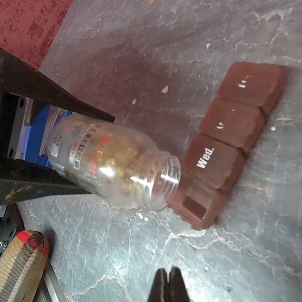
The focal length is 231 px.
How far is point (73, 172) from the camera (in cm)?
15.6
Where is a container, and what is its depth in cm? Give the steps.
Position in the image: (227, 126)
Edges: (183, 219), (264, 64)
Apparent size = √((264 - 183)² + (219 - 64)²) = 175 px
Actual size ≈ 11.3 cm
Distance from the camera = focal length × actual size / apparent size = 231 × 11.3 / 175 = 14.9 cm
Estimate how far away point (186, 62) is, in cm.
24.4
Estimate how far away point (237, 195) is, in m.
0.163
